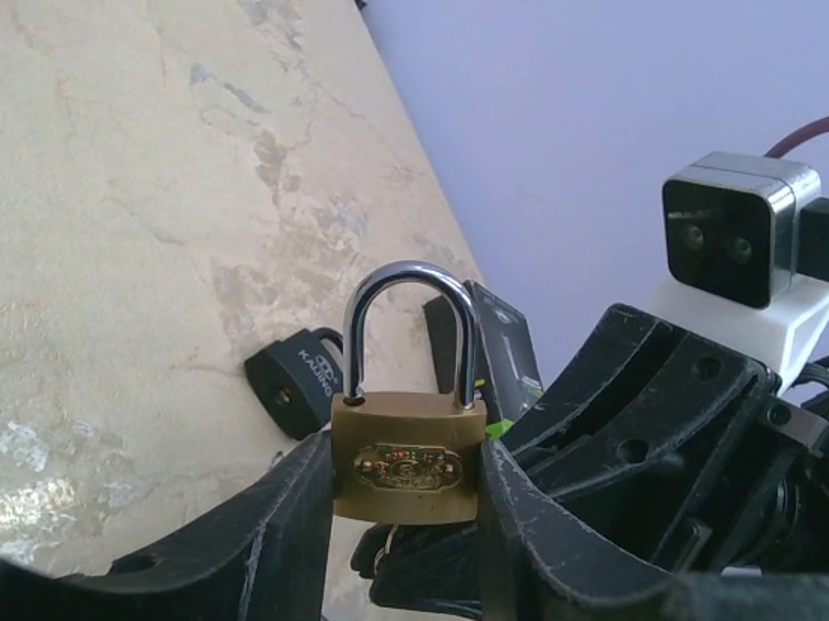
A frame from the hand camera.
If a radar at the camera scanned the scene, which of the black padlock at pixel (295, 376) or the brass padlock at pixel (405, 447) would give the shorter echo delay?
a) the brass padlock
b) the black padlock
=> a
Is it false that the brass padlock at pixel (405, 447) is closer to the camera than the black padlock at pixel (295, 376)?
a) no
b) yes
=> a
